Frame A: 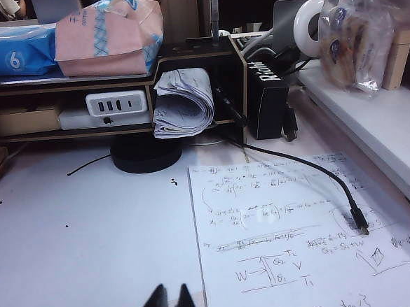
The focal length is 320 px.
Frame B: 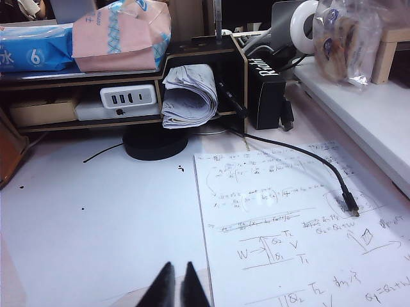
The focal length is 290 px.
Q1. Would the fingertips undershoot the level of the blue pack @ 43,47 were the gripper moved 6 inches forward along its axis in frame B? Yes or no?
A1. yes

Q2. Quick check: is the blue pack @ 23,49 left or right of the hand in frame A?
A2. left

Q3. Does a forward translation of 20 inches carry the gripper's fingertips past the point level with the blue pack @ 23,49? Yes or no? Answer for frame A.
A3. yes

